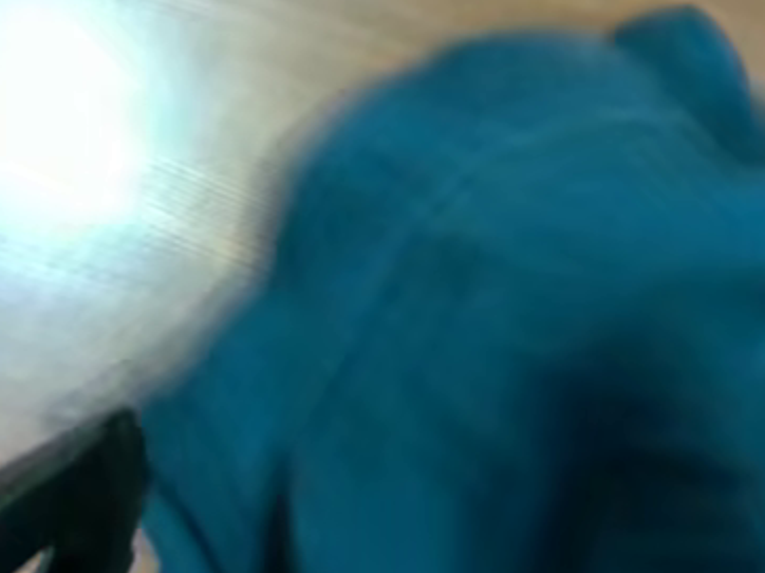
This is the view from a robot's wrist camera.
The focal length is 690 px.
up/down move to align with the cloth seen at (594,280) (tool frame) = 5.0 inches down
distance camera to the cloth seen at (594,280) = 14.4 inches
